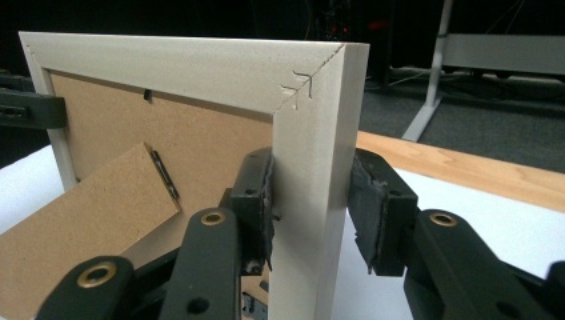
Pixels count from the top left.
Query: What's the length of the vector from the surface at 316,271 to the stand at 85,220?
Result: 14.6 cm
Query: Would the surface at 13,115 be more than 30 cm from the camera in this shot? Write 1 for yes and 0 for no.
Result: 0
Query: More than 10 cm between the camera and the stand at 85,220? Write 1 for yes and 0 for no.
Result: 1
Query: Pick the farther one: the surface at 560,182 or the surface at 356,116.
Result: the surface at 560,182
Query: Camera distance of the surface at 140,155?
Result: 16.3 cm
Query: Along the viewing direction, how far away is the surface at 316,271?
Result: 9.1 cm
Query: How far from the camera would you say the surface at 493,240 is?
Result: 24.0 cm
